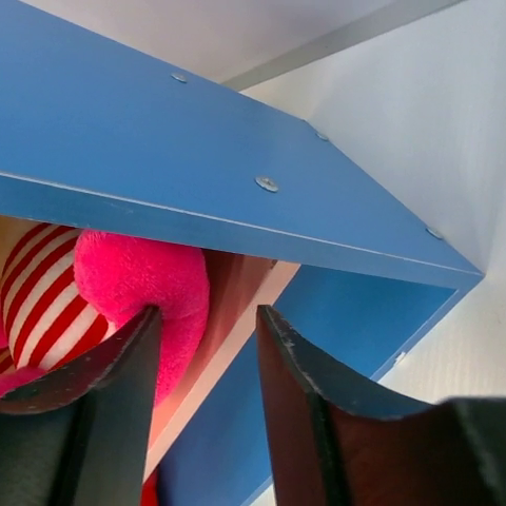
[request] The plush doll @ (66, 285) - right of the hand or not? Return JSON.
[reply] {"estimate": false}
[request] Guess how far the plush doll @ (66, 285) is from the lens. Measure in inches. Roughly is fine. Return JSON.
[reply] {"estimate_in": 6}
